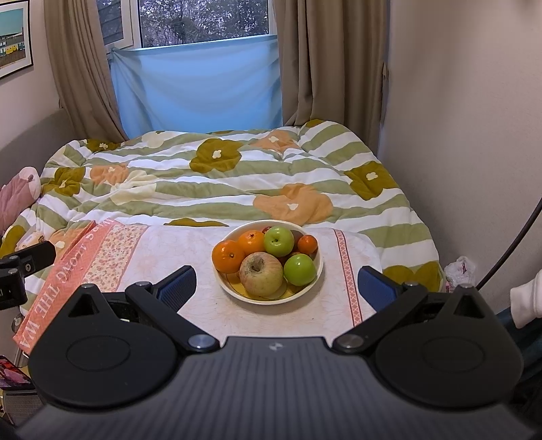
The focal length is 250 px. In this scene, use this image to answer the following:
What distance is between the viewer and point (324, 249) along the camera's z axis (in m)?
0.50

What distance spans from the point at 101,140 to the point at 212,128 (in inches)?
31.15

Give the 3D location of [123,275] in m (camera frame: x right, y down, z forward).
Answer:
(-0.316, 0.141, 0.448)

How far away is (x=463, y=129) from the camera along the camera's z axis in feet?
2.35

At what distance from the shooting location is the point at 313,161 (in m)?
1.05

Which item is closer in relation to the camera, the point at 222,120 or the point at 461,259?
the point at 461,259

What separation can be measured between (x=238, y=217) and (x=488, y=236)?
878 mm

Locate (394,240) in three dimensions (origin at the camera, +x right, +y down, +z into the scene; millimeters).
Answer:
(367, 100, 714)

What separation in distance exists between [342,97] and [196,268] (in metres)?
1.23

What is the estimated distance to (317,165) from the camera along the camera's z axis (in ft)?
3.38

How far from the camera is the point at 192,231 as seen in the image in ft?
1.83

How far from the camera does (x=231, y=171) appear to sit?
1035 millimetres

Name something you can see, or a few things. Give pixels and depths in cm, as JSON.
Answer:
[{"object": "pale cloth-covered table", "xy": [210, 308], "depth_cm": 40.2}, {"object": "green-striped floral duvet", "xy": [220, 176], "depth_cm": 103.0}, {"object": "large yellow-red apple", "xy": [261, 274], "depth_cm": 38.5}, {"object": "wall", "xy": [474, 135], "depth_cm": 65.7}]

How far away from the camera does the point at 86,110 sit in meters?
1.27

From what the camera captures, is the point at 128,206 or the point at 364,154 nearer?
the point at 128,206

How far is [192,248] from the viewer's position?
51.3cm

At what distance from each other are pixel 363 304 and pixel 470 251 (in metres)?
0.66

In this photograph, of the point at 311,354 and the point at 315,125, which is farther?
the point at 315,125
